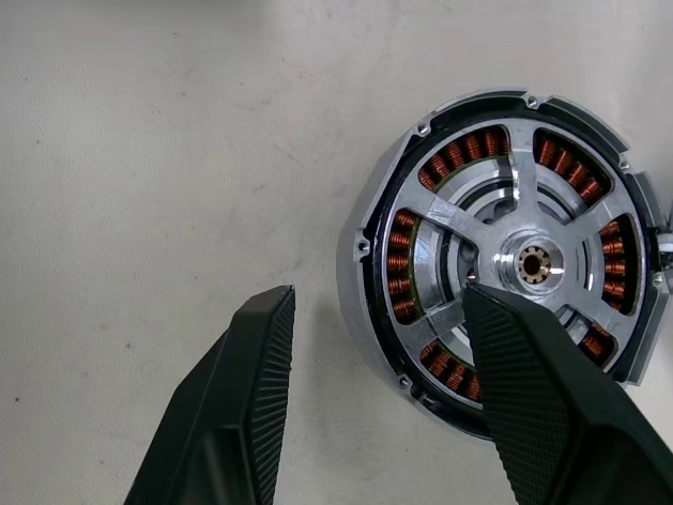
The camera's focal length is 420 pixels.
point (106, 233) camera depth (cm) = 11.5
farther of point (428, 63) and the spoked rotor located at (529, 262) = point (428, 63)
the motor housing located at (370, 246) z-depth (cm) = 10.5
depth reading for point (660, 277) (cm) = 11.8
